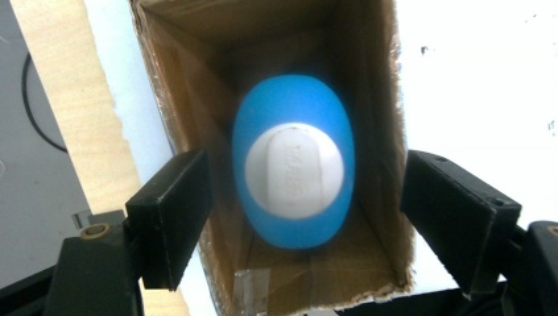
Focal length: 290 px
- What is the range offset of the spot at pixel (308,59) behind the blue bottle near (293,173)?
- About 6.8 inches further away.
